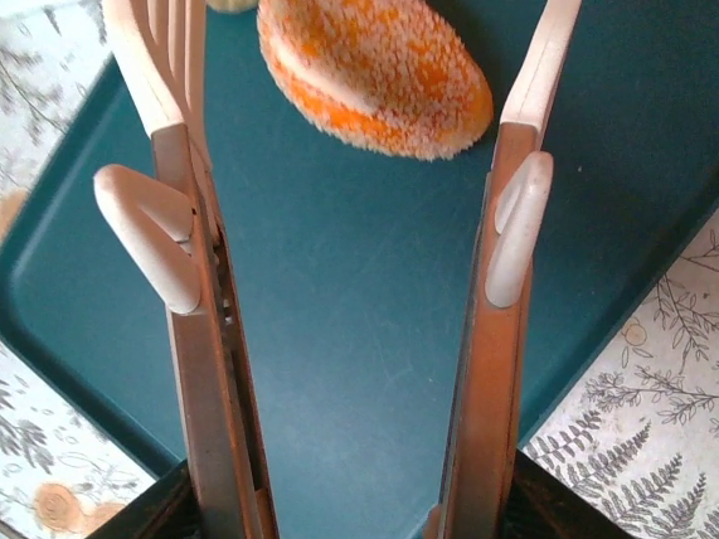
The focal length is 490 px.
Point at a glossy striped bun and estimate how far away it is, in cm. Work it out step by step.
Position in the image: (375, 72)
Endpoints: (275, 79), (485, 79)
Size in pixels = 485 - 275 = 210 px
True size ≈ 8.4 cm
Distance = focal length · true size / size in pixels = 490 · 8.4 / 210 = 19.6 cm
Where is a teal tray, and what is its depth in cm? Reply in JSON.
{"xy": [350, 239], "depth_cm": 23.1}
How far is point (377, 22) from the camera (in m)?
0.174
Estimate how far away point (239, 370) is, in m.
0.082
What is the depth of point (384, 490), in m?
0.233
